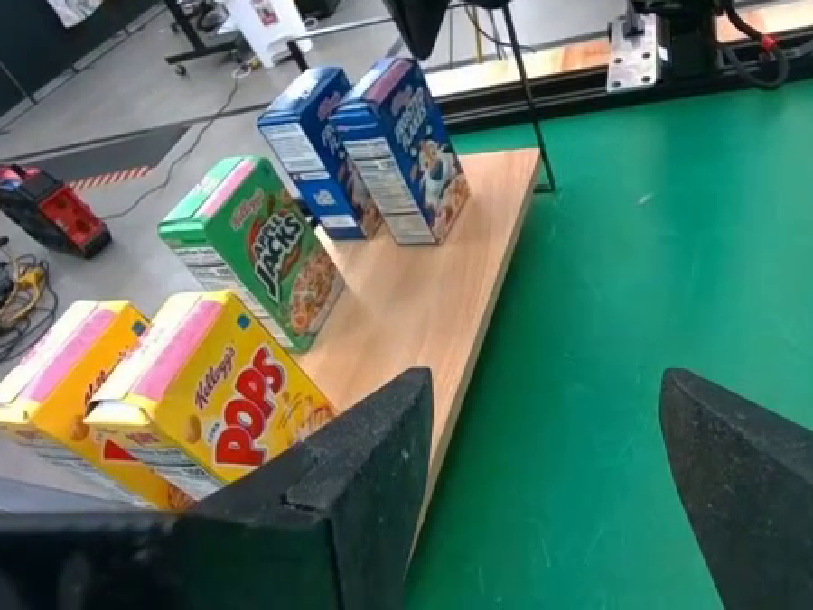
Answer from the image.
Question: how long is the blue cereal box at [387, 116] actually, not in the image
a. 133 mm
b. 269 mm
Answer: a

Question: Would the blue cereal box at [387, 116] go between two walls 100 mm apart?
a. No
b. Yes
Answer: b

Question: How much distance separates the camera from the blue cereal box at [387, 116]?
a. 200 mm
b. 395 mm
Answer: b

Question: Depth-wise, the yellow-orange box at [206, 401] or the green box at [239, 233]: which comes first?
a. the yellow-orange box
b. the green box
Answer: a

Question: What distance separates the wooden board at [411, 313] from the yellow-orange box at [206, 401]?
a. 173 mm
b. 322 mm
Answer: a

Question: Give the 3D distance separating the green box at [239, 233] and the blue cereal box at [387, 116].
a. 124 mm
b. 80 mm
Answer: a

